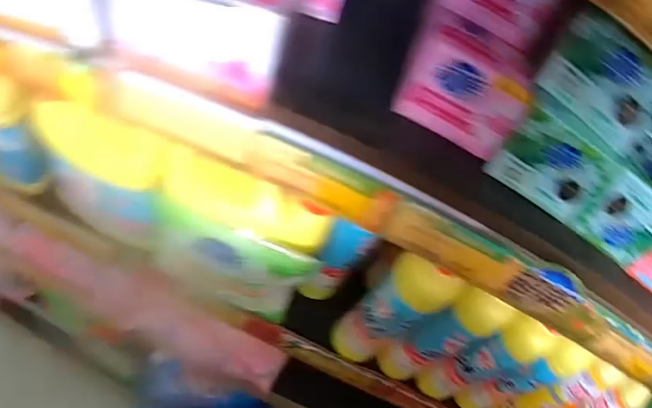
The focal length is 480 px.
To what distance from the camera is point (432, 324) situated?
0.413 m

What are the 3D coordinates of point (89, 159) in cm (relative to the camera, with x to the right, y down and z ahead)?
(-20.8, -4.3, 38.6)

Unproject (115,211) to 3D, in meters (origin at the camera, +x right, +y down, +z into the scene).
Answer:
(-0.207, 0.006, 0.437)

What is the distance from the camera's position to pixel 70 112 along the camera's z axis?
357 millimetres

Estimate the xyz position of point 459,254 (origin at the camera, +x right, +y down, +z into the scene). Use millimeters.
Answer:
(86, 29, 293)

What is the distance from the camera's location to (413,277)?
382mm

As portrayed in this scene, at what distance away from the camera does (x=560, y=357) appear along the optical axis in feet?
1.294

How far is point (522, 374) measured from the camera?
16.81 inches

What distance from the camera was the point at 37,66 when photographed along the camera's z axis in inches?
10.72

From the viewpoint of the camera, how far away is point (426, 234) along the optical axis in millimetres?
292

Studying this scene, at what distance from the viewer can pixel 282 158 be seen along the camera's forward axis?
0.930ft

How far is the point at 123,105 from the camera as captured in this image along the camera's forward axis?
283mm
